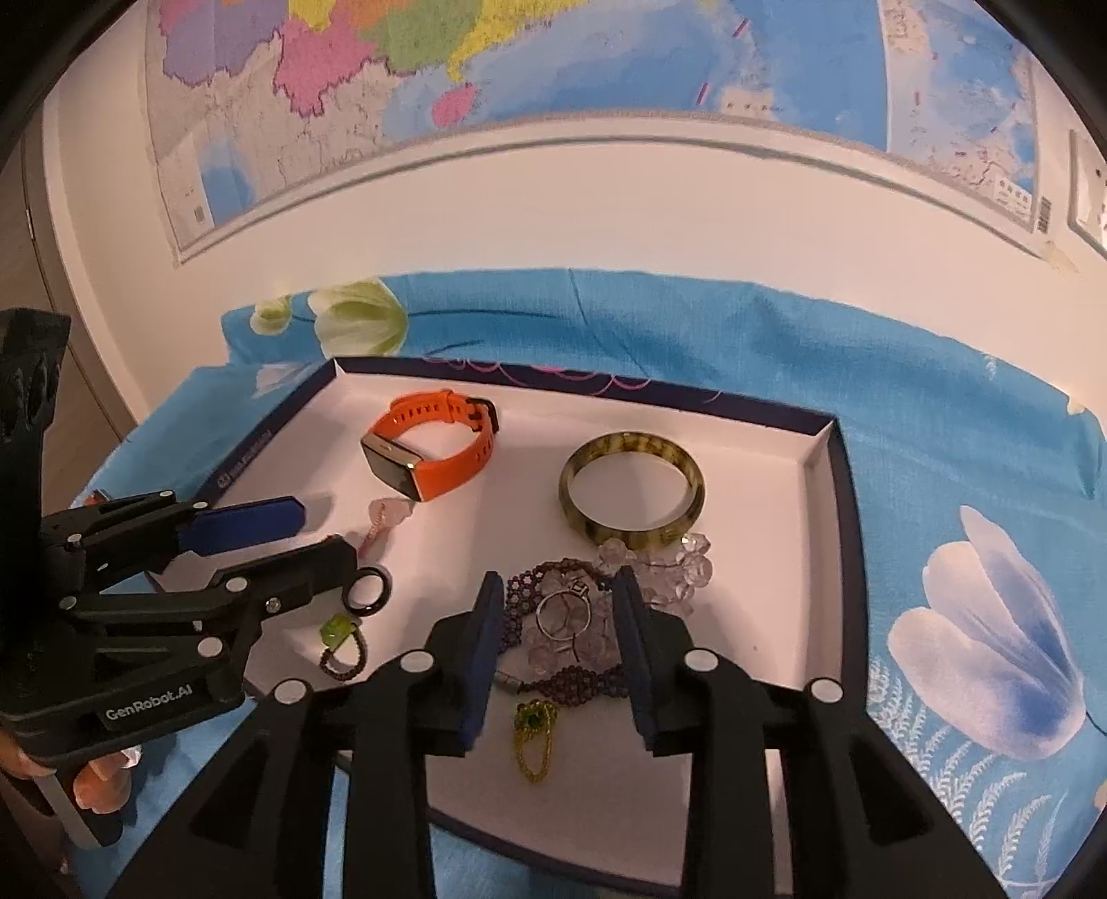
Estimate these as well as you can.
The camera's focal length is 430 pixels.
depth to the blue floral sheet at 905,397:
21 cm
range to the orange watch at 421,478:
18 cm
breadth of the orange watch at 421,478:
7 cm
